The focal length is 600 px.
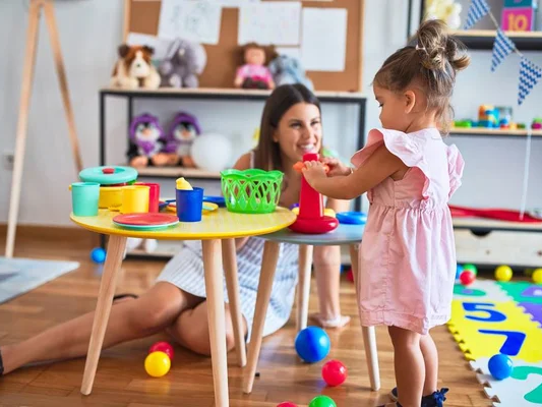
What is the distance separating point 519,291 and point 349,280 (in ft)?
2.22

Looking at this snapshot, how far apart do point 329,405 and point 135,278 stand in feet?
4.46

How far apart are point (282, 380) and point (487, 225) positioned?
1.46 metres

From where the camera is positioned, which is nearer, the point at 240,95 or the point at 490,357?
the point at 490,357

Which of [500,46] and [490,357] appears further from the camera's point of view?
[500,46]

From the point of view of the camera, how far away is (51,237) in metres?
3.12

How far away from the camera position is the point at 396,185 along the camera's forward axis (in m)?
1.20

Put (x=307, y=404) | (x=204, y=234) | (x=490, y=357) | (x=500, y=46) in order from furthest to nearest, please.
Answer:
1. (x=500, y=46)
2. (x=490, y=357)
3. (x=307, y=404)
4. (x=204, y=234)

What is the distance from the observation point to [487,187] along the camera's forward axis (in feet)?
9.53

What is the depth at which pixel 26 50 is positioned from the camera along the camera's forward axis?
8.94 ft

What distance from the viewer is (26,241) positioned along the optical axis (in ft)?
9.96

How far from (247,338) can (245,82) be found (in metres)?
1.36

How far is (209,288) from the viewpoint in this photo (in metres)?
1.18

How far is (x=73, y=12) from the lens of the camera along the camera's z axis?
2.99 meters

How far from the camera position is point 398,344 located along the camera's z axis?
1216 millimetres

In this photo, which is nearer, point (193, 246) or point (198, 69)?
point (193, 246)

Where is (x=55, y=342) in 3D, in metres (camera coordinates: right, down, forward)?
(-0.55, 0.35, 1.52)

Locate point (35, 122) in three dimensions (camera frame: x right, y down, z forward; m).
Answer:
(-1.22, -0.42, 3.10)

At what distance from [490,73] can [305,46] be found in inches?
35.0

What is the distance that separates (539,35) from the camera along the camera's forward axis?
2.43 m

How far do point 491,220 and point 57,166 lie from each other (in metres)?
2.16

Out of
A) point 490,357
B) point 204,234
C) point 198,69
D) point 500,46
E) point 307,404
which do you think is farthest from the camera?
point 198,69

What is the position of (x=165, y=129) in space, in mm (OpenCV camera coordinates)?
(-529, -369, 2989)
